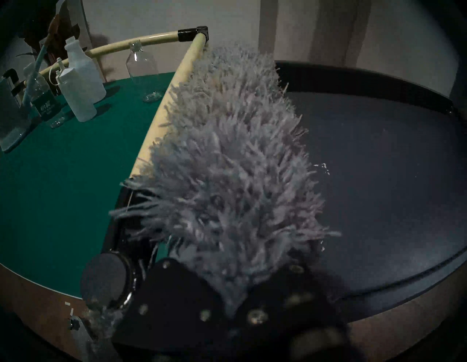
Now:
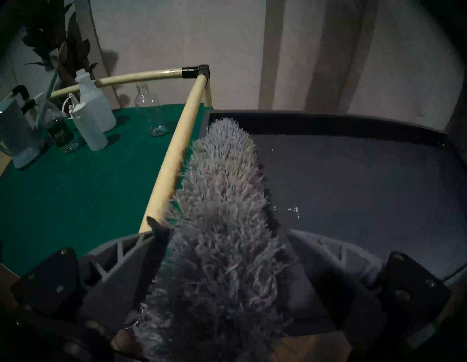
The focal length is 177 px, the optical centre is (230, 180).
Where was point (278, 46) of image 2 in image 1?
[274, 24]
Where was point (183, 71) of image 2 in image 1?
[179, 33]
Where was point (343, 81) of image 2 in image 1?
[341, 61]
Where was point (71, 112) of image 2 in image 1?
[58, 77]
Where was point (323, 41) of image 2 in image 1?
[320, 20]
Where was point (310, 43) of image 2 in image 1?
[307, 22]
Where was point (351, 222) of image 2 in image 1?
[383, 176]
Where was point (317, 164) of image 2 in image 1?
[337, 119]
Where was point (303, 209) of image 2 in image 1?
[329, 163]
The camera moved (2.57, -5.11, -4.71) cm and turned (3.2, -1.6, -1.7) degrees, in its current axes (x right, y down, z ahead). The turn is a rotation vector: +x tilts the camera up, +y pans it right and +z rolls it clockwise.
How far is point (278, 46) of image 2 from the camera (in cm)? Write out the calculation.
In image 1: (274, 24)
Lens distortion: too large to triangulate
Estimated depth ≈ 126.8 cm
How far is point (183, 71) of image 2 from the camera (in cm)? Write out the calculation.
In image 1: (179, 33)
Lens distortion: too large to triangulate
Estimated depth ≈ 48.6 cm
